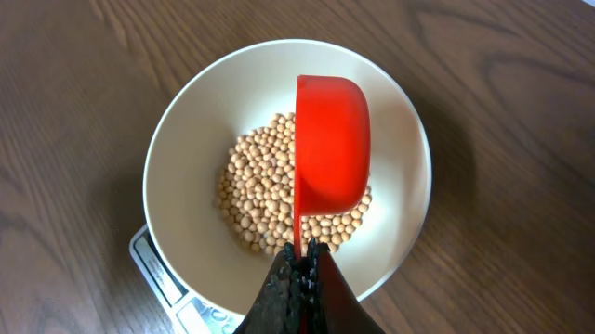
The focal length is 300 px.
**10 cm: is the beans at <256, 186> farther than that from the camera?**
Yes

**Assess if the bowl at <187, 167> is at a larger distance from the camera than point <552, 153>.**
No

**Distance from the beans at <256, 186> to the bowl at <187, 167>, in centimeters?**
5.2 cm

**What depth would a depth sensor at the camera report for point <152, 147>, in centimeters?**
18.7 cm

